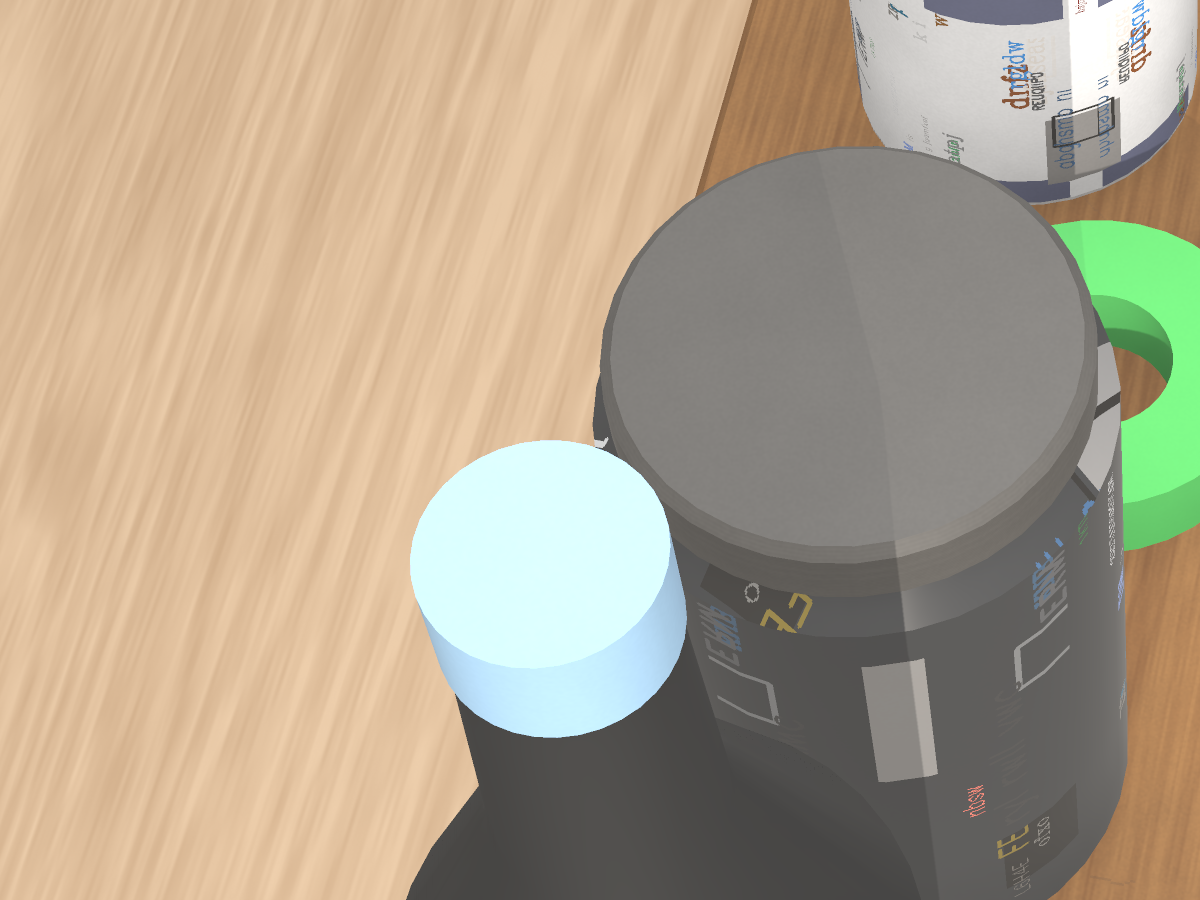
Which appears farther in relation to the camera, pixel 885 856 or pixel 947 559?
pixel 947 559

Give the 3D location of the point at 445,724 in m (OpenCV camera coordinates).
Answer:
(-0.068, 0.121, 1.638)

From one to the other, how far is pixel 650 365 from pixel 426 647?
1.054 m

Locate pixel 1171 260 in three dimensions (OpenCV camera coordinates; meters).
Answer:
(0.119, -0.039, 0.769)

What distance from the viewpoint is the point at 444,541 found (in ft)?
1.395

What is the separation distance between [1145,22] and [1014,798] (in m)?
0.180

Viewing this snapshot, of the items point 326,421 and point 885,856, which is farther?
point 326,421

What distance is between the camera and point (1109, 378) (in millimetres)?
623

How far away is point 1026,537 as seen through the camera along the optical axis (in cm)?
60.6

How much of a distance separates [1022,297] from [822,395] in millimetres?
37

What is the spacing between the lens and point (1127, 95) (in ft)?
2.546

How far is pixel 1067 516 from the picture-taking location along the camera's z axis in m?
0.610

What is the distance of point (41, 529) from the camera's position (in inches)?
67.68

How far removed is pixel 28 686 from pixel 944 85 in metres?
0.980

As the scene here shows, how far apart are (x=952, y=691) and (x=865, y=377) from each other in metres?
0.058

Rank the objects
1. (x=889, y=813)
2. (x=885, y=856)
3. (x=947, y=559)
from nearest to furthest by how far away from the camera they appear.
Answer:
(x=885, y=856)
(x=947, y=559)
(x=889, y=813)

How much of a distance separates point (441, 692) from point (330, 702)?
0.050 metres

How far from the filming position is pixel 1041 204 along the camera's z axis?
79.9cm

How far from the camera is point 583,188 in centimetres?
178.1

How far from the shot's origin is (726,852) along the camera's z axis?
47.2 cm

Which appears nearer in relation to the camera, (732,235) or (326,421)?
(732,235)

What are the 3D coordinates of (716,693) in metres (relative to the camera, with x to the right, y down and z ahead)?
(0.020, 0.042, 0.642)

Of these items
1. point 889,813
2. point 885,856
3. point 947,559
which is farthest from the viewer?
point 889,813
